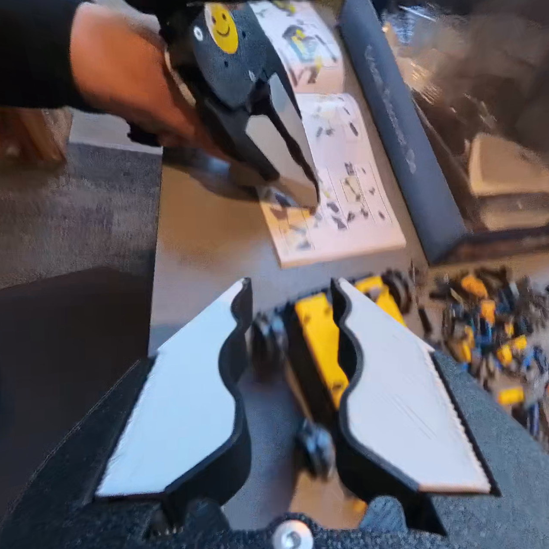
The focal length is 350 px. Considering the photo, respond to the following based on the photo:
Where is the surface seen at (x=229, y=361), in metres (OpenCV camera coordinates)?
(-0.012, 0.025, 0.095)

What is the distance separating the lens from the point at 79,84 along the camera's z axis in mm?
237

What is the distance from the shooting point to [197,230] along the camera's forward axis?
29.0 centimetres

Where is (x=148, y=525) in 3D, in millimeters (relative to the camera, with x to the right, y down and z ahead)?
(-21, 41, 53)

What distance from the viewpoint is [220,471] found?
0.211 ft

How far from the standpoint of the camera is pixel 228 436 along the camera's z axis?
0.068 metres

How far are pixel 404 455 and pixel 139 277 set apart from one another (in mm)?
364

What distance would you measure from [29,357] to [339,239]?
278mm

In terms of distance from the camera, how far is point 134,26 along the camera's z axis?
23.2cm

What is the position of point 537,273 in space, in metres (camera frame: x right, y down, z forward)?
(0.271, 0.002, 0.345)

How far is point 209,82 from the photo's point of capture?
8.45 inches

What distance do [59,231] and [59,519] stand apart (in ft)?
3.565

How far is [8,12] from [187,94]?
0.323ft

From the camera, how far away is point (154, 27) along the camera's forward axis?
235mm

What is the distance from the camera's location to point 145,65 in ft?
0.767

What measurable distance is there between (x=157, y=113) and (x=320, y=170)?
15.2 centimetres

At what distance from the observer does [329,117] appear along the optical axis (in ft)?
1.182
